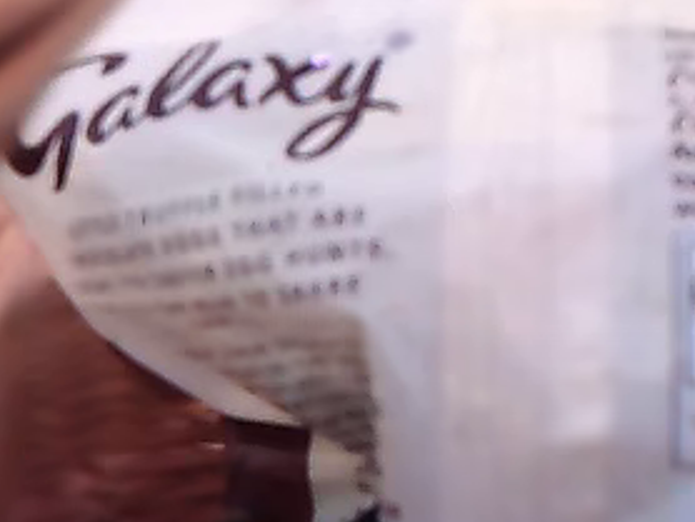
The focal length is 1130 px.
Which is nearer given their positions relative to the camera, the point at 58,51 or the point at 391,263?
the point at 391,263

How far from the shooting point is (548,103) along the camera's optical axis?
87mm

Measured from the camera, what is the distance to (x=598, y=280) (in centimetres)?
8.1

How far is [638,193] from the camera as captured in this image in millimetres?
82

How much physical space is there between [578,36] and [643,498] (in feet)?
0.123

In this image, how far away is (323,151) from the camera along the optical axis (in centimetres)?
9.4

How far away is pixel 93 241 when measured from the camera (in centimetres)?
10.6

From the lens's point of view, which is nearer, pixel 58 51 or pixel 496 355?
pixel 496 355

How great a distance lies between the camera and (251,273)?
9.5cm

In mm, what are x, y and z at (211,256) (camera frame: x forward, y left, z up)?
(97, 11, 0)

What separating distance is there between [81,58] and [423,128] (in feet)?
0.119

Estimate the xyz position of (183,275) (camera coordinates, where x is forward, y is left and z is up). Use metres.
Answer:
(0.100, 0.014, -0.001)

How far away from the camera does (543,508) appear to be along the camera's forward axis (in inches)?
3.26

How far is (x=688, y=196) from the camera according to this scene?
0.081 meters

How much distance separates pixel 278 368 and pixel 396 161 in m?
0.021

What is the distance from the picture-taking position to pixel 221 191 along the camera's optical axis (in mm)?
97

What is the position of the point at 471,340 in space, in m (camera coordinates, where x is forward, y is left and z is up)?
(0.085, -0.009, -0.006)

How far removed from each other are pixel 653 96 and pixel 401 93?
21 mm

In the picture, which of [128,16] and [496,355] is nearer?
[496,355]

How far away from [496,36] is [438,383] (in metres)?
0.030

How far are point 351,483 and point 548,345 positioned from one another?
0.031 m
